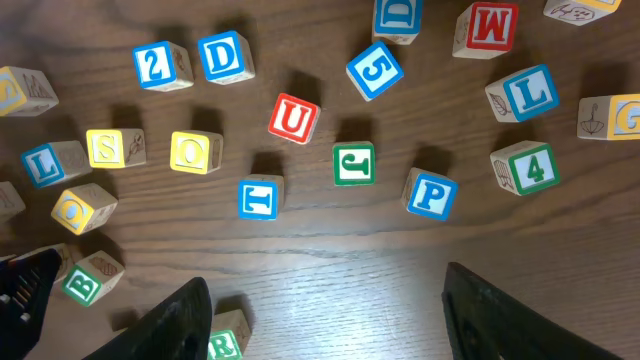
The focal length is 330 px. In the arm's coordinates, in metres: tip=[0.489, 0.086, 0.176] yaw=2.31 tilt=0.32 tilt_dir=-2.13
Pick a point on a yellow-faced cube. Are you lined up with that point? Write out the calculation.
Yellow-faced cube: pixel (196, 145)
Spot straight below the gripper: (336, 194)
Gap right in the picture ≈ -0.105 m
Gap up in the picture ≈ 0.040 m
Picture right, in the arm's axes = (cos(yaw), sin(yaw)) = (cos(2.31), sin(2.31)) = (-0.674, 0.739)
Picture up, in the arm's axes = (-sin(yaw), cos(yaw)) = (-0.739, -0.674)
Move = gap right × picture right + gap up × picture up = -0.105 × (-0.674, 0.739) + 0.040 × (-0.739, -0.674) = (0.041, -0.105) m
Target = tip + move = (0.489, 0.086) + (0.041, -0.105) = (0.530, -0.019) m
Distance to move = √(0.041² + (-0.105)²) = 0.113 m
Lined up (within 0.02 m)? 0.113 ≥ 0.02, so no
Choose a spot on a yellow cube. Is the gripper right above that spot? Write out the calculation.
Yellow cube: pixel (114, 144)
Spot straight below the gripper: (336, 194)
Gap right in the picture ≈ -0.172 m
Gap up in the picture ≈ 0.041 m
Picture right, in the arm's axes = (cos(yaw), sin(yaw)) = (cos(2.31), sin(2.31)) = (-0.674, 0.739)
Picture up, in the arm's axes = (-sin(yaw), cos(yaw)) = (-0.739, -0.674)
Move = gap right × picture right + gap up × picture up = -0.172 × (-0.674, 0.739) + 0.041 × (-0.739, -0.674) = (0.086, -0.155) m
Target = tip + move = (0.489, 0.086) + (0.086, -0.155) = (0.575, -0.069) m
Distance to move = √(0.086² + (-0.155)²) = 0.177 m
Lined up (within 0.02 m)? 0.177 ≥ 0.02, so no
